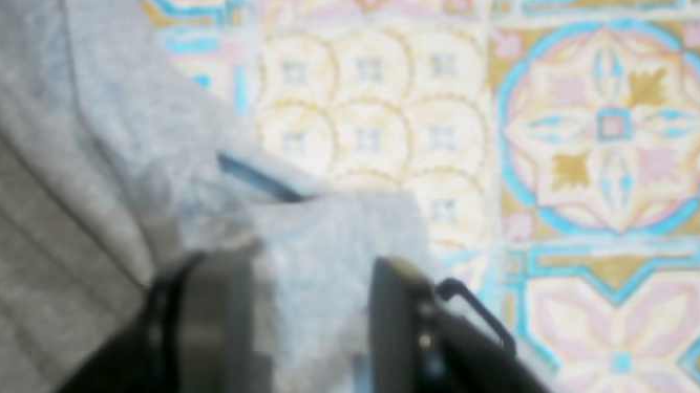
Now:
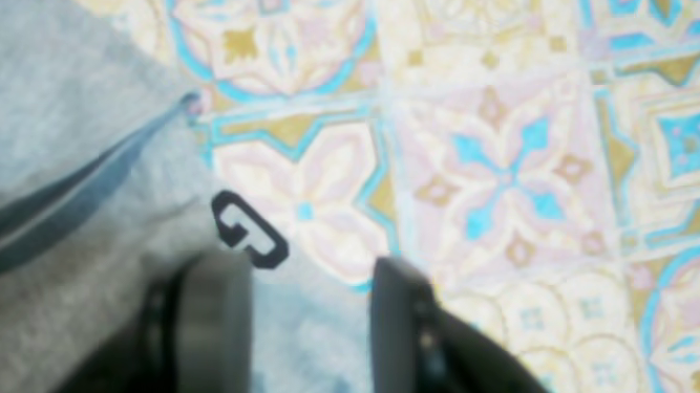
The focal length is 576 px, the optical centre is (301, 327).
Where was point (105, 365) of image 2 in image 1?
on the gripper
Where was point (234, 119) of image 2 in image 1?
[556, 252]
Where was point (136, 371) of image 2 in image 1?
on the gripper
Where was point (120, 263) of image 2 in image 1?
out of view
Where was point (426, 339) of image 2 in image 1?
on the gripper
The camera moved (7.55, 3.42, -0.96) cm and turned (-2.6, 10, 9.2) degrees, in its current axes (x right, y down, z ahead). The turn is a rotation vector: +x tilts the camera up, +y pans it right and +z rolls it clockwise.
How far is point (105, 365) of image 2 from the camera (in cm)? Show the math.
In image 1: it moves with the camera, so can't triangulate
Depth ≈ 8.8 cm
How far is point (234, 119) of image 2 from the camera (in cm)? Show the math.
In image 1: (556, 252)
Lens distortion: small
With the camera's turn undone = (556, 252) rotated by (2.6, -10, -9.2) degrees = (429, 200)
Shift in x = 429 − 234 = 195 px
Pixels from centre = 429 − 301 = 128 px
Depth = (focal length × move right − pixels from centre × move ahead) / shift = (576 × 7.55 − 128 × (-0.96)) / 195 = (4348.8 − (-122.88)) / 195 = 4471.68 / 195 = 22.9 cm
